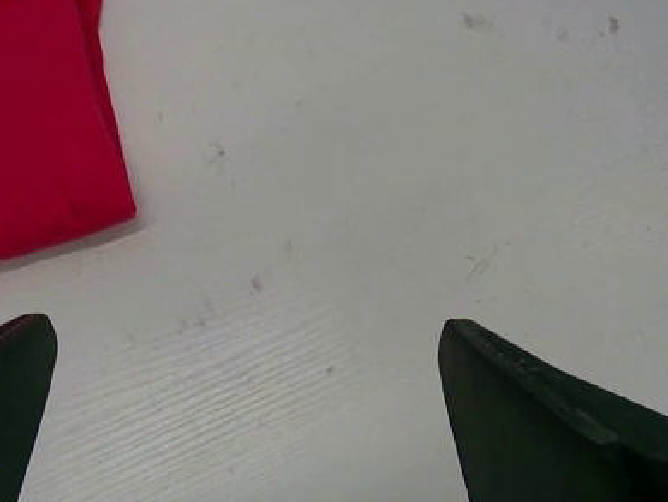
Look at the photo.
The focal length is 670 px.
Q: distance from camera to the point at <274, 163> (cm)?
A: 40.2 centimeters
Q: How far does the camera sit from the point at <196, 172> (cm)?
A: 39.5 centimeters
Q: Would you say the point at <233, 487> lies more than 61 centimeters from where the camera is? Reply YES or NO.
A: NO
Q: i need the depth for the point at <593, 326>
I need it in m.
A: 0.393 meters
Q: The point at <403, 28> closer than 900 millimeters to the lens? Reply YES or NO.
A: YES
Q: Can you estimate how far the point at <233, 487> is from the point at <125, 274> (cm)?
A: 13.0 centimeters
